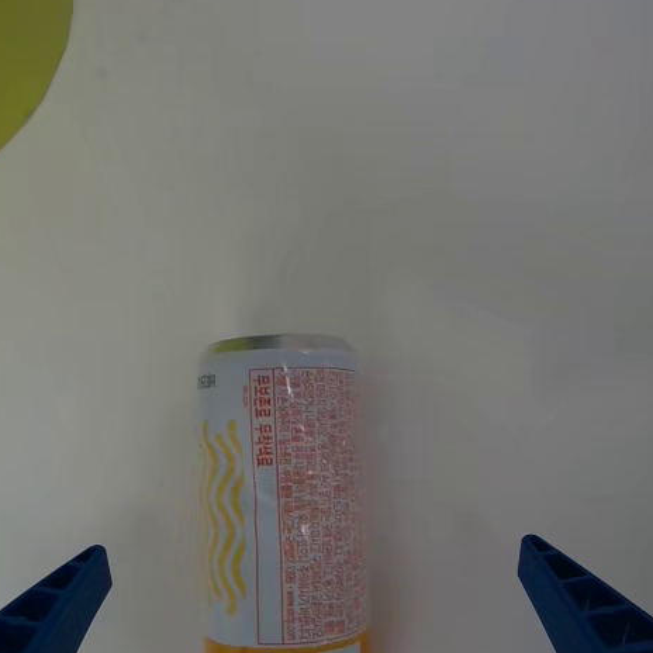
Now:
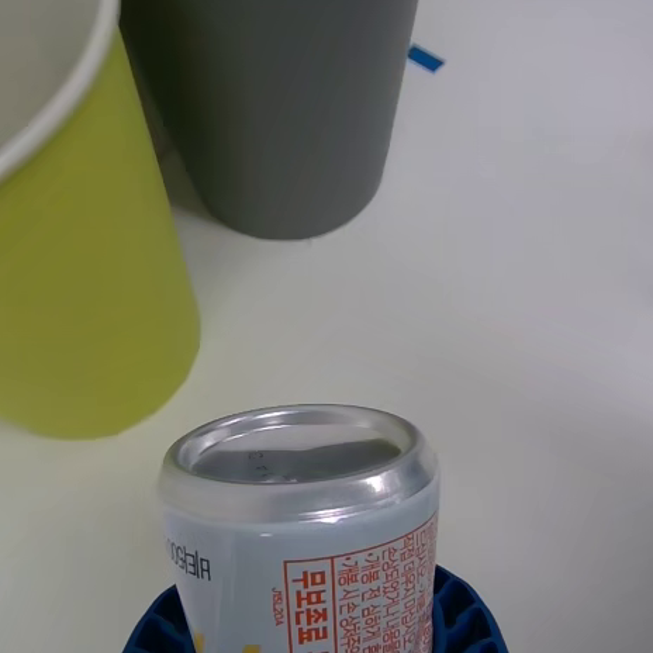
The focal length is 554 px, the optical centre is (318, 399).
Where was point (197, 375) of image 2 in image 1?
[84, 46]
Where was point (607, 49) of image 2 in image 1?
out of view
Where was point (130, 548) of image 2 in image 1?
[38, 326]
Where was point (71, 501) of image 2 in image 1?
out of view
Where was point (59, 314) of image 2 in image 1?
out of view
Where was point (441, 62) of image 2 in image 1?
out of view
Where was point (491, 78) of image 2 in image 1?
out of view
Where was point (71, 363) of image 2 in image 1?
out of view
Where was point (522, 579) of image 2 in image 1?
out of view
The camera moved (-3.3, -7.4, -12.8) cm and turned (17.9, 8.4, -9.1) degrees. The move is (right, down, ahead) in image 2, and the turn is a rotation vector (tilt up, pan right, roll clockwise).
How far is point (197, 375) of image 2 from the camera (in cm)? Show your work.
In image 1: (84, 46)
Lens distortion: small
Corrected for the turn = (84, 46) rotated by (-17.9, -8.4, 9.1) degrees = (67, 206)
Shift in y = 206 - 375 = -169 px
Pixels from centre = 206 - 399 = -193 px
Depth = (focal length * move down - pixels from centre * move ahead) / shift = (554 * (-7.4) - (-193) * (-12.8)) / (-169) = (-4099.6 - 2470.4) / (-169) = -6570 / (-169) = 38.9 cm
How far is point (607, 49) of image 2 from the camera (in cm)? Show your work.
In image 1: out of view, so can't triangulate
Estimated depth: about 47.5 cm
